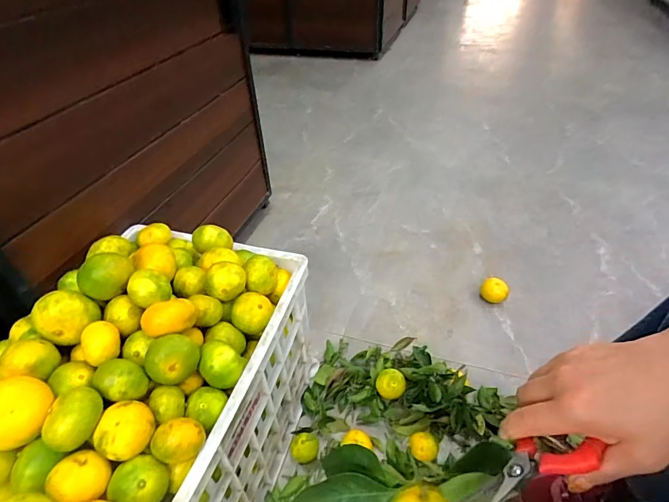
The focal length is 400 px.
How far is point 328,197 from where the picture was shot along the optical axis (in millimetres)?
1268

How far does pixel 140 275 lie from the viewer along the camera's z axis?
490 millimetres

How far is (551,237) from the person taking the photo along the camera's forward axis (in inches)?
42.24

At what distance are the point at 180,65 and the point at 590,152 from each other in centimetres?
129.0

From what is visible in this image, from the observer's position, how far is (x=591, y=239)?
1.050 metres

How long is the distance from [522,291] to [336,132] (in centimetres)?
95.8

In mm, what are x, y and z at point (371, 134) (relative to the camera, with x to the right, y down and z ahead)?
(148, -470, 1610)

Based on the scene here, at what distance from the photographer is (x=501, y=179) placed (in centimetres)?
128.2

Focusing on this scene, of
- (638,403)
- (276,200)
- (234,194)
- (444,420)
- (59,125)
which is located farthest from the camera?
(276,200)

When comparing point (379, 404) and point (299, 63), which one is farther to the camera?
point (299, 63)

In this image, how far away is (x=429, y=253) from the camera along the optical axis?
107.6 centimetres

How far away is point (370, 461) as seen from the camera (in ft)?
1.182

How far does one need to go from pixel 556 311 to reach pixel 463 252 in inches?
10.29

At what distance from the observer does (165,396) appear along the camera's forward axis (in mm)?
446

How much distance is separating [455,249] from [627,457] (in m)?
0.837

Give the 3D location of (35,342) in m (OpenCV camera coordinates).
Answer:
(-0.328, 0.100, 0.440)

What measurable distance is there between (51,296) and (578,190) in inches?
51.52

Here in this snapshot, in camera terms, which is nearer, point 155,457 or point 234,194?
point 155,457

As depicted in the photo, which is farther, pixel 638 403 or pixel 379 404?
pixel 379 404

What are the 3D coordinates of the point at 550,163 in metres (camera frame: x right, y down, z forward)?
(0.717, -0.292, 1.323)

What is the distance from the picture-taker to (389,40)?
8.286 ft

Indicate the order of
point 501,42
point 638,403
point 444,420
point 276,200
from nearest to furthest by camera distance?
point 638,403 → point 444,420 → point 276,200 → point 501,42

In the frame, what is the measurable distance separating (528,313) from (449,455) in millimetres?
388
